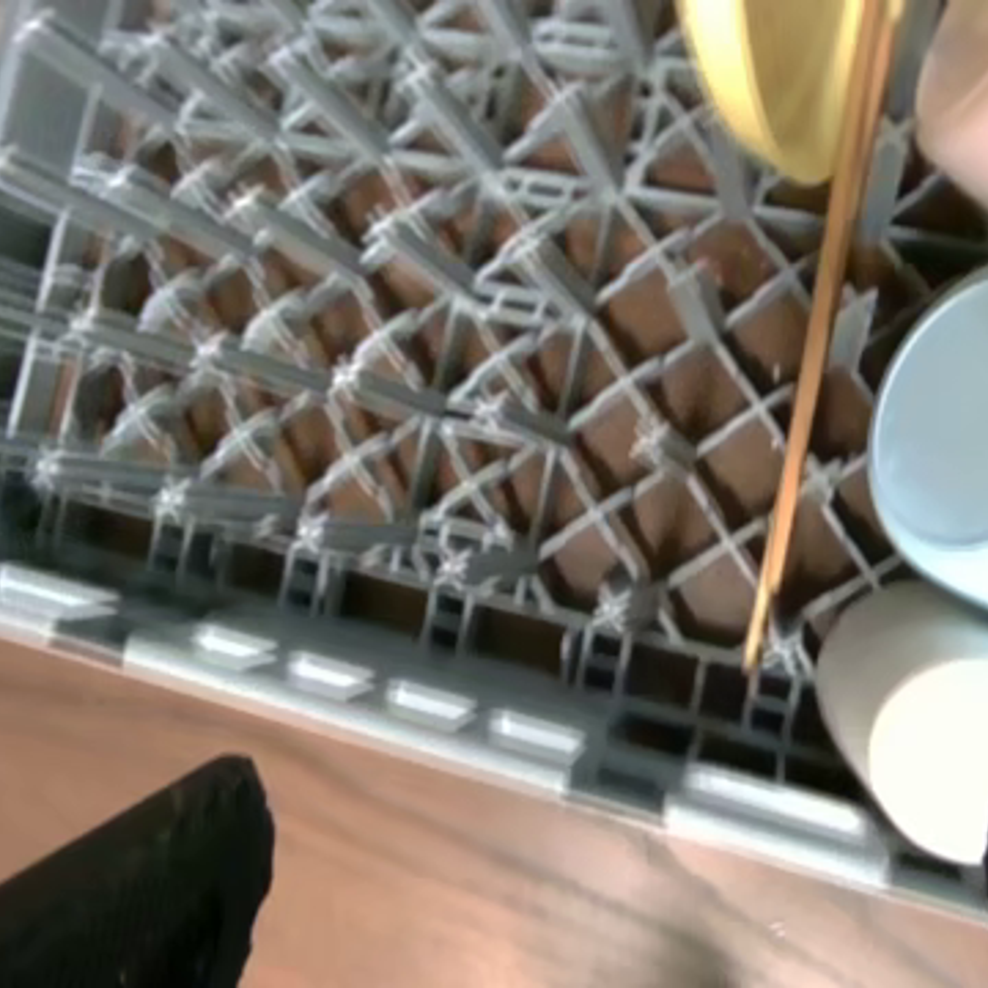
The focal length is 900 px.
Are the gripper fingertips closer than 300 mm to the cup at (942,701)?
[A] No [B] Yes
[B] Yes
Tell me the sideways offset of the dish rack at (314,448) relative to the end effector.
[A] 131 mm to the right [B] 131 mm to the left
[B] 131 mm to the left
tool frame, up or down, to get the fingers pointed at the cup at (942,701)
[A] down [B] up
[A] down
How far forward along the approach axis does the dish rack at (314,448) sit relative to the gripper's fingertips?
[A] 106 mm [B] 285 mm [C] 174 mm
[B] 285 mm
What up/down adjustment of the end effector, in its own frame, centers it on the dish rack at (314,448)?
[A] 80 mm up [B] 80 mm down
[B] 80 mm down
